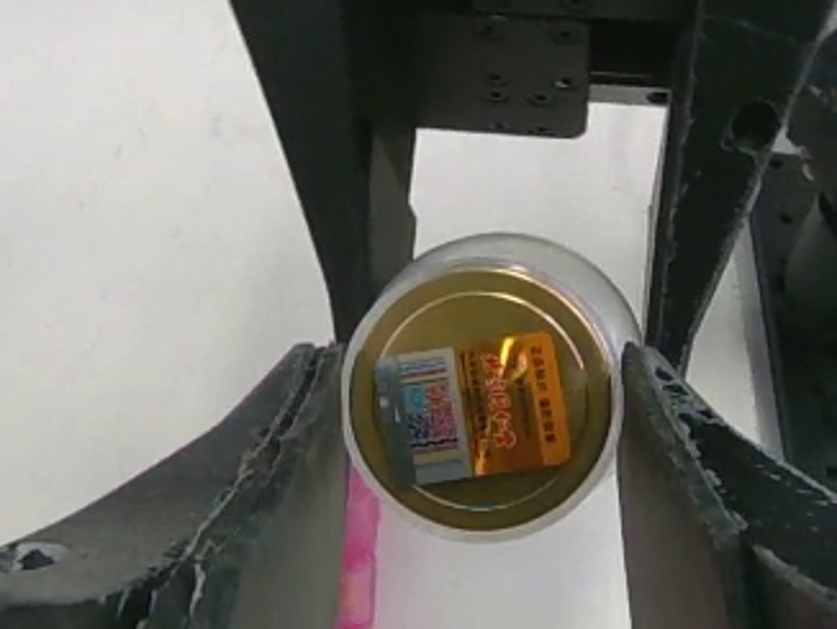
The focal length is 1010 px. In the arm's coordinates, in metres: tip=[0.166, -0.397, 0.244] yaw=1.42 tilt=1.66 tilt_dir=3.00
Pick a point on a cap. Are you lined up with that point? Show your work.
Cap: at (483, 404)
Going straight down, the gripper lands at: (489, 373)
Offset right in the image ≈ -0.001 m
Offset up in the image ≈ -0.009 m
Image right, in the arm's axes = (cos(yaw), sin(yaw)) = (cos(1.42), sin(1.42)) = (0.150, 0.989)
Image up, in the arm's axes = (-sin(yaw), cos(yaw)) = (-0.989, 0.150)
Move = offset right · image right + offset up · image up = -0.001 · (0.150, 0.989) + (-0.009) · (-0.989, 0.150) = (0.009, -0.002) m
New position = tip + move = (0.166, -0.397) + (0.009, -0.002) = (0.175, -0.399) m
Length of the move = √(0.009² + (-0.002)²) = 0.009 m
Lined up (within 0.02 m)? 0.009 < 0.02, so yes
